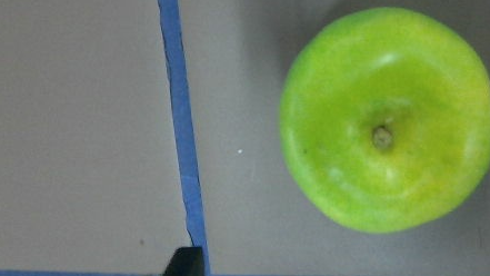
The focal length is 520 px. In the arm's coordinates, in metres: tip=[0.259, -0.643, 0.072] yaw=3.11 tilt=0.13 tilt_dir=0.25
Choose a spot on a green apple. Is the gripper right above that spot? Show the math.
Green apple: pixel (388, 124)
Where the gripper would land: (360, 237)
Error right in the picture ≈ 0.010 m
Error up in the picture ≈ 0.039 m
Picture right, in the arm's axes = (cos(yaw), sin(yaw)) = (cos(3.11), sin(3.11)) = (-1.000, 0.032)
Picture up, in the arm's axes = (-sin(yaw), cos(yaw)) = (-0.032, -1.000)
Move = error right × picture right + error up × picture up = 0.010 × (-1.000, 0.032) + 0.039 × (-0.032, -1.000) = (-0.011, -0.039) m
New position = tip + move = (0.259, -0.643) + (-0.011, -0.039) = (0.248, -0.682) m
Length of the move = √((-0.011)² + (-0.039)²) = 0.041 m
Lined up (within 0.02 m)? 0.041 ≥ 0.02, so no
